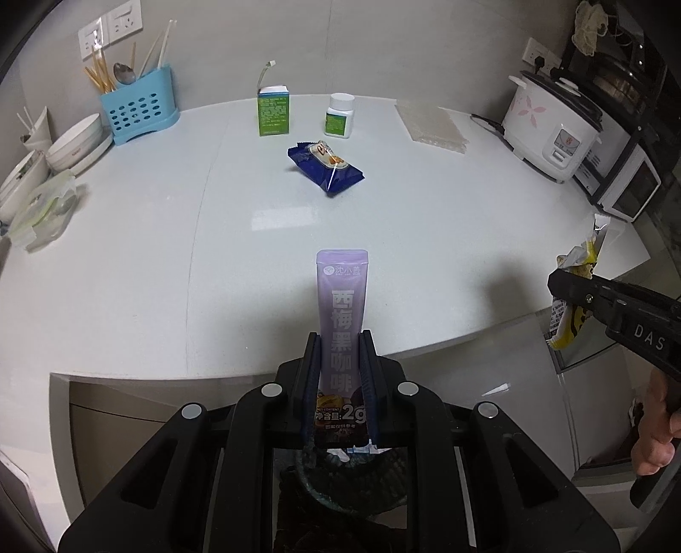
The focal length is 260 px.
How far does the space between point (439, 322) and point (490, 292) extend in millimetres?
78

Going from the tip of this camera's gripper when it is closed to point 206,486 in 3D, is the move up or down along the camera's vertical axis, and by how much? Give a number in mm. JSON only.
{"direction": "down", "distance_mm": 23}

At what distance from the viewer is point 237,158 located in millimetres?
318

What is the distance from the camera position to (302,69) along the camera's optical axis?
40.9cm

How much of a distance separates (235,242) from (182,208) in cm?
9.6

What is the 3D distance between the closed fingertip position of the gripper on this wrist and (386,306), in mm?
103

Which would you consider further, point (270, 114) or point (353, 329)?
point (270, 114)

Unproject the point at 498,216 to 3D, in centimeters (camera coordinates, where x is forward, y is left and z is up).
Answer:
(31.4, -22.8, 9.0)

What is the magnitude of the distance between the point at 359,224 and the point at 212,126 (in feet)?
1.139

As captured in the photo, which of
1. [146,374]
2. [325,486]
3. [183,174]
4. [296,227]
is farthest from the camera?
[325,486]

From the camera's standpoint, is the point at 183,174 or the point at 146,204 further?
the point at 183,174

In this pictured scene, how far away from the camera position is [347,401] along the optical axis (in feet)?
0.376

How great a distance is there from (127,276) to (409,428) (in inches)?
11.15

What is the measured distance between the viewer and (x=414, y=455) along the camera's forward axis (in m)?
0.054

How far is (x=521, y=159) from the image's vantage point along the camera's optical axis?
1.483ft

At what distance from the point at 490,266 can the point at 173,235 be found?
0.354 m

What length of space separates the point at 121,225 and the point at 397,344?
34.7 centimetres

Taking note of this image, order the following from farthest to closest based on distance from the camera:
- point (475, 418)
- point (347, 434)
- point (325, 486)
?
point (325, 486) → point (347, 434) → point (475, 418)

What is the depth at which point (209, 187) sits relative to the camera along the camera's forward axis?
0.925 ft

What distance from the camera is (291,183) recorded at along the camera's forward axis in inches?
11.63

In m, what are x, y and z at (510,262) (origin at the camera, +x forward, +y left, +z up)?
(0.271, -0.212, 0.022)

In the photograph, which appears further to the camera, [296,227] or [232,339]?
[296,227]

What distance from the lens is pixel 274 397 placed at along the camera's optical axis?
0.073 meters

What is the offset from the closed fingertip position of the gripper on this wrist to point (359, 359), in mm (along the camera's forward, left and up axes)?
(-9, -10, -3)

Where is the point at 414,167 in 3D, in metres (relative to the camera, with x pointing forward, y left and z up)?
(0.344, -0.111, 0.162)

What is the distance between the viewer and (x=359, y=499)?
0.404m

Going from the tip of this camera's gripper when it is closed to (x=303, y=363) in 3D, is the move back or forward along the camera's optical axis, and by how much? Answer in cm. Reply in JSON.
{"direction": "back", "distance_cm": 3.7}
